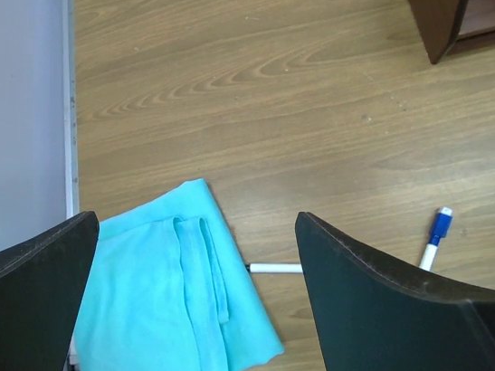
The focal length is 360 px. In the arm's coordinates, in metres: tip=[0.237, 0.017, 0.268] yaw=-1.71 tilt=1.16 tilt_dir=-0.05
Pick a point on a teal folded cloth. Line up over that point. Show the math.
Teal folded cloth: pixel (172, 305)
Spot straight below the gripper: (253, 253)
Error right in the image ≈ -0.085 m
Error up in the image ≈ -0.053 m
Image right, in the arm's axes = (cos(yaw), sin(yaw)) = (cos(-1.71), sin(-1.71)) = (-0.139, -0.990)
Image up, in the arm's axes = (-sin(yaw), cos(yaw)) = (0.990, -0.139)
Move = error right * image right + error up * image up = -0.085 * (-0.139, -0.990) + (-0.053) * (0.990, -0.139) = (-0.041, 0.092) m
Goal = tip + move = (0.237, 0.017) + (-0.041, 0.092) = (0.196, 0.109) m
Length of the move = sqrt((-0.041)^2 + 0.092^2) = 0.101 m
Lined up before the move (within 0.02 m)? 0.101 >= 0.02, so no
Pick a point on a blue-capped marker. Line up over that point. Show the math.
Blue-capped marker: pixel (437, 234)
Spot straight below the gripper: (253, 253)
Error right in the image ≈ 0.182 m
Error up in the image ≈ 0.013 m
Image right, in the arm's axes = (cos(yaw), sin(yaw)) = (cos(-1.71), sin(-1.71)) = (-0.139, -0.990)
Image up, in the arm's axes = (-sin(yaw), cos(yaw)) = (0.990, -0.139)
Move = error right * image right + error up * image up = 0.182 * (-0.139, -0.990) + 0.013 * (0.990, -0.139) = (-0.012, -0.182) m
Goal = tip + move = (0.237, 0.017) + (-0.012, -0.182) = (0.225, -0.165) m
Length of the move = sqrt((-0.012)^2 + (-0.182)^2) = 0.182 m
Lined up before the move (within 0.02 m)? 0.182 >= 0.02, so no
